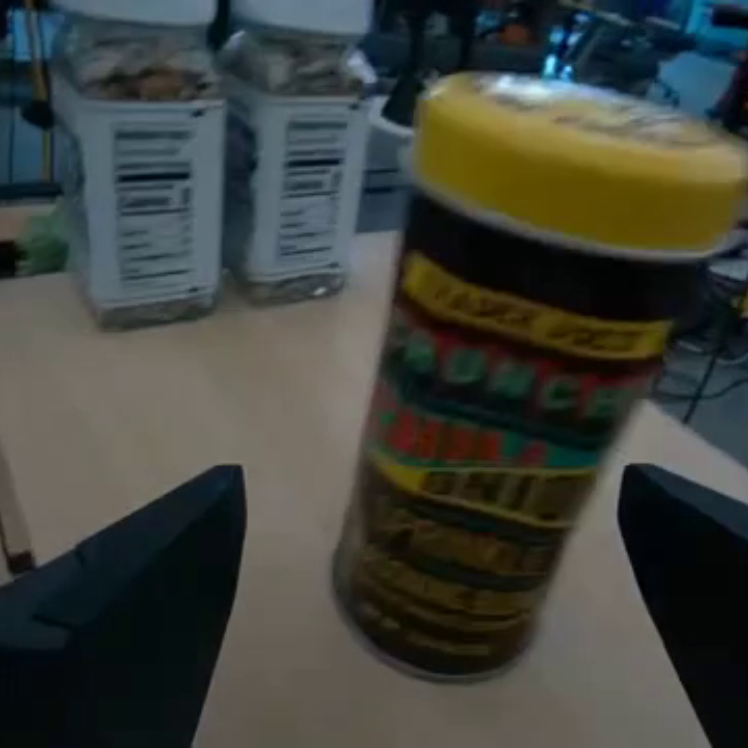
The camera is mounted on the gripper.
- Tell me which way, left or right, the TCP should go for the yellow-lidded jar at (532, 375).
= right
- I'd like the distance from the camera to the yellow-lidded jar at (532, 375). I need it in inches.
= 4.1
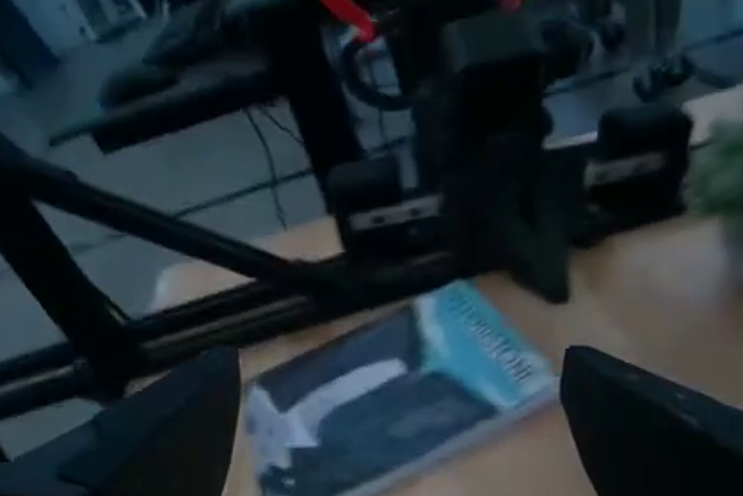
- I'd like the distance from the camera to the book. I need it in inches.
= 17.2
